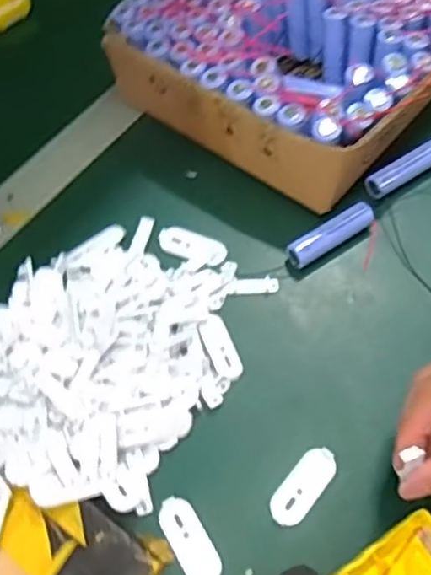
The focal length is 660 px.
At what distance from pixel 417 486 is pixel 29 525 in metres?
0.211

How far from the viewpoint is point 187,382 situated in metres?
0.408

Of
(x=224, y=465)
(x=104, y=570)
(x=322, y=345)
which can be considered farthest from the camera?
(x=322, y=345)

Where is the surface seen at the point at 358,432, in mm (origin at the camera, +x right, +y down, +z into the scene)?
(88, 89, 406)

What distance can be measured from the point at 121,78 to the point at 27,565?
35.2cm

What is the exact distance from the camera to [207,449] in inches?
15.76

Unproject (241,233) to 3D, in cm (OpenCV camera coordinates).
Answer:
(1.9, -3.9, 47.9)

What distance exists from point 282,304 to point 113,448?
0.490 feet

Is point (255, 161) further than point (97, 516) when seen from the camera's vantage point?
Yes

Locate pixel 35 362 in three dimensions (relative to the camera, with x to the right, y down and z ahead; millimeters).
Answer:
(-108, 45, 399)

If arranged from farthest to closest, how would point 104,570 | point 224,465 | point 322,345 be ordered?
point 322,345, point 224,465, point 104,570

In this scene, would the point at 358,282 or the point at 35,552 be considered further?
the point at 358,282

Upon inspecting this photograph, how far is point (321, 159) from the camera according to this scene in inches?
17.42

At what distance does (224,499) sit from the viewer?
38.4cm

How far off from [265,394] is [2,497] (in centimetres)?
16.5

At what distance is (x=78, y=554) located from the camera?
0.359 m

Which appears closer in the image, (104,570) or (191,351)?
(104,570)

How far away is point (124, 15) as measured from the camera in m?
0.497

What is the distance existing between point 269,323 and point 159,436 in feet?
0.348

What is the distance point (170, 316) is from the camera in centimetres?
42.3

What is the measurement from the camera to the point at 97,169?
0.519 m

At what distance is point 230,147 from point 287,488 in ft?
0.805

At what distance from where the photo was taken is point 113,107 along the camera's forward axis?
53.7 centimetres
